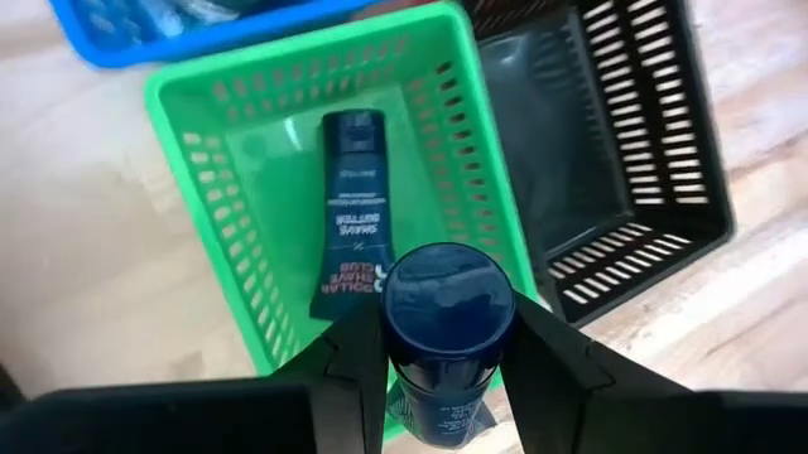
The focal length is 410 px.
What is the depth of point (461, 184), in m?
0.19
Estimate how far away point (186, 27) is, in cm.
16.9
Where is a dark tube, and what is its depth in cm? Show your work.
Pixel: (351, 207)
Opposite edges: (325, 213), (389, 217)
Apparent size = √((389 − 325)² + (217 − 213)²) = 64 px
Real size ≈ 2.8 cm
Depth = focal length × real size / apparent size = 410 × 2.8 / 64 = 17.9 cm
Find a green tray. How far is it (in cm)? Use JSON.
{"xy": [253, 189], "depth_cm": 19.5}
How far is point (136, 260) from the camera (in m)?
0.18
